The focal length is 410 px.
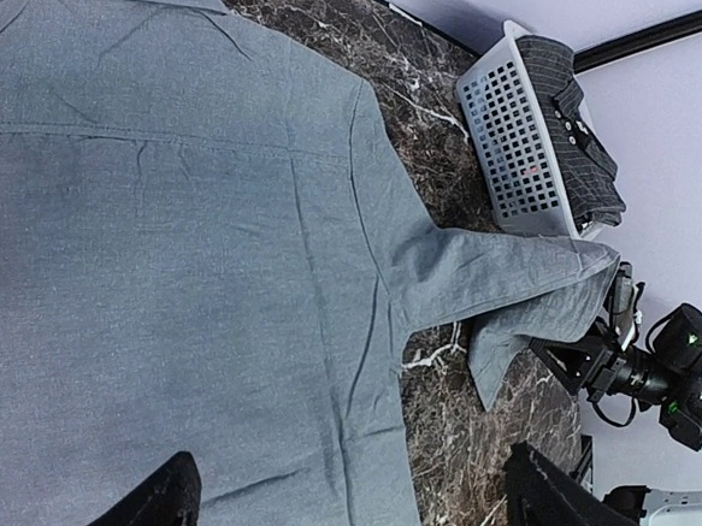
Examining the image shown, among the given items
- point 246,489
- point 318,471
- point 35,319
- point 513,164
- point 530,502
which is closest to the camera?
point 530,502

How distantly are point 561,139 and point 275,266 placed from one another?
0.41 meters

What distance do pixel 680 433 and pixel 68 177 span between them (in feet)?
1.94

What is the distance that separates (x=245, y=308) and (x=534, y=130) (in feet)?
1.11

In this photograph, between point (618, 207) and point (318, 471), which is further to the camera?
point (618, 207)

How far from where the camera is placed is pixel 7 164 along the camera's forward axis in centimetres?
14.9

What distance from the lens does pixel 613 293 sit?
337mm

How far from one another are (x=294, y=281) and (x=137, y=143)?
12.6cm

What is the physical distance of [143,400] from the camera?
0.18 meters

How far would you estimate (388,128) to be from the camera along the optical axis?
36.2cm

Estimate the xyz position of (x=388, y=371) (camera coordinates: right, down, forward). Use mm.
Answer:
(28, 80, 299)

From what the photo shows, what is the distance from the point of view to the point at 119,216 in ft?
0.61

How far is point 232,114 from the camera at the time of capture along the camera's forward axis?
23.9 centimetres

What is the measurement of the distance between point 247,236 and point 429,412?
0.22m

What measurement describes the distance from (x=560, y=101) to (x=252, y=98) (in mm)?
458

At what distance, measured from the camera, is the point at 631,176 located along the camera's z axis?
618 mm

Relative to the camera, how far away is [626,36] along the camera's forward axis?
551 mm

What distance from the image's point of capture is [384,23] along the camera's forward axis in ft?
1.29

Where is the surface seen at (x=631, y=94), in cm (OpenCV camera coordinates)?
(51.5, -30.4, 59.1)

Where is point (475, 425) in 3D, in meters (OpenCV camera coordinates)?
(0.127, 0.166, 0.388)

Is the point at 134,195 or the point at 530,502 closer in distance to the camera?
the point at 530,502

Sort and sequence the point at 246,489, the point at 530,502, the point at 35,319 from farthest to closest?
the point at 246,489 → the point at 35,319 → the point at 530,502

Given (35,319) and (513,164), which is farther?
(513,164)
